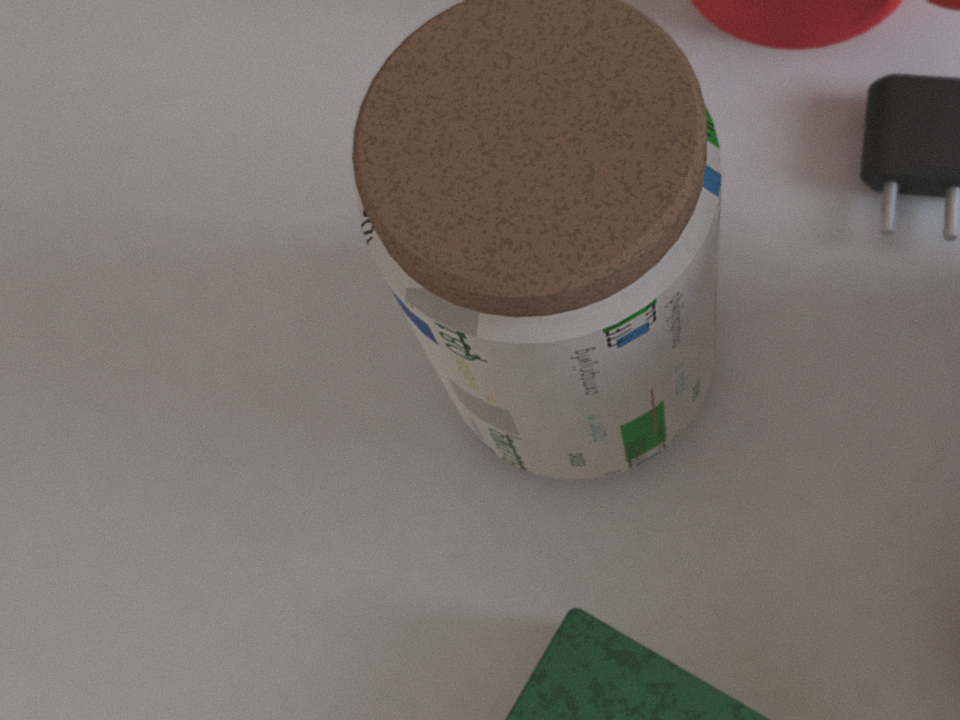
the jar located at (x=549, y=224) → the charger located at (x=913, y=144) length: 18 cm
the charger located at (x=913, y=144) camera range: 39 cm
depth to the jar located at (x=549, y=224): 26 cm
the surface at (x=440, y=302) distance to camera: 28 cm
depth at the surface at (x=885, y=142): 39 cm
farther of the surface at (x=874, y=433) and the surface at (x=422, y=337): the surface at (x=874, y=433)
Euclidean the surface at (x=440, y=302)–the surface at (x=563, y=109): 5 cm
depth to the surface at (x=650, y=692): 33 cm
